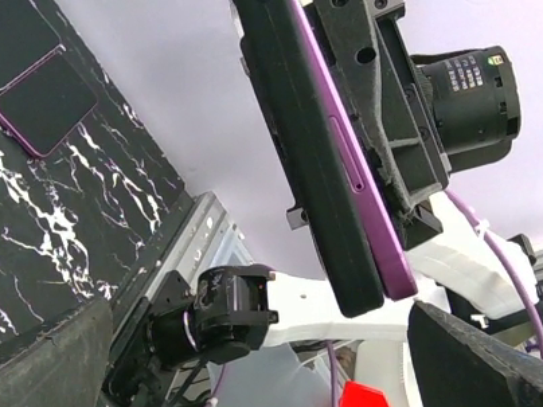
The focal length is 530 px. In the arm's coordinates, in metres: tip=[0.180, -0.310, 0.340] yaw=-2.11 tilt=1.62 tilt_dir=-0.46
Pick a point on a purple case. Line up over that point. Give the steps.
Purple case: pixel (363, 210)
Going straight down, the gripper lands at: (259, 312)
Offset right in the image ≈ -0.015 m, after correcting for the viewing angle (in raw pixels, the point is right of the landing spot)
Offset up in the image ≈ 0.005 m
Image right, in the arm's axes = (cos(yaw), sin(yaw)) = (cos(-2.11), sin(-2.11)) = (-0.513, -0.858)
Image up, in the arm's axes = (-sin(yaw), cos(yaw)) = (0.858, -0.513)
Move = offset right × image right + offset up × image up = -0.015 × (-0.513, -0.858) + 0.005 × (0.858, -0.513) = (0.012, 0.010) m
Target = tip + move = (0.180, -0.310) + (0.012, 0.010) = (0.192, -0.300) m
Length of the move = √(0.012² + 0.010²) = 0.016 m
Lined up to begin with (within 0.02 m)? 0.016 < 0.02, so yes
